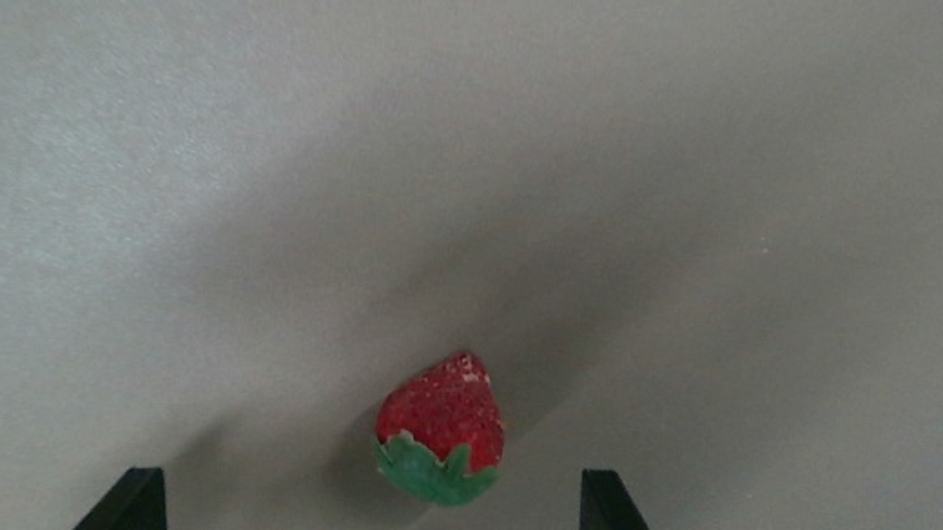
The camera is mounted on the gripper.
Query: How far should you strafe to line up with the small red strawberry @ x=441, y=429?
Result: Should be 1.6 cm right.
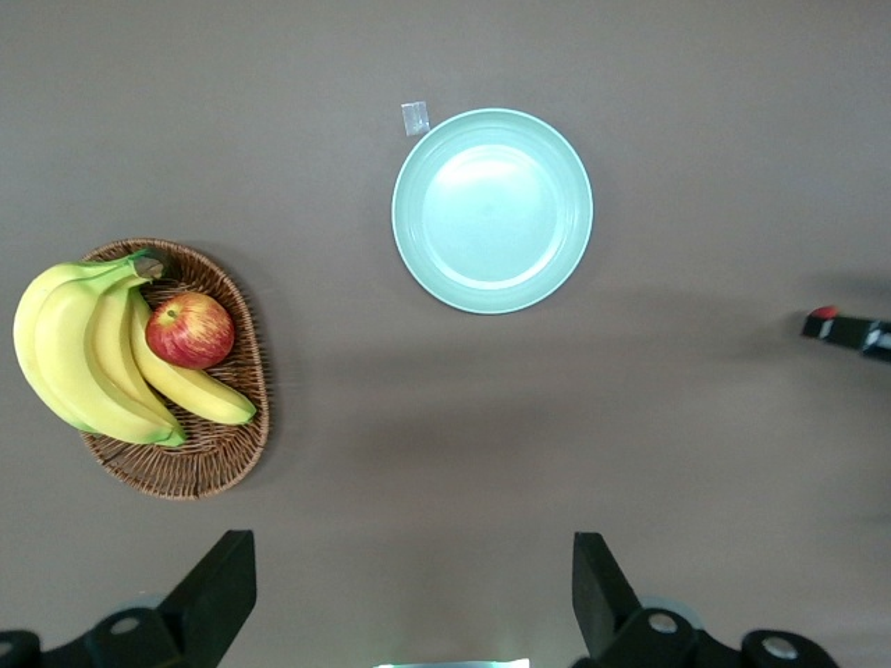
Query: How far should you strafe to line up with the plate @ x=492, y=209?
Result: Should be 5.3 cm right.
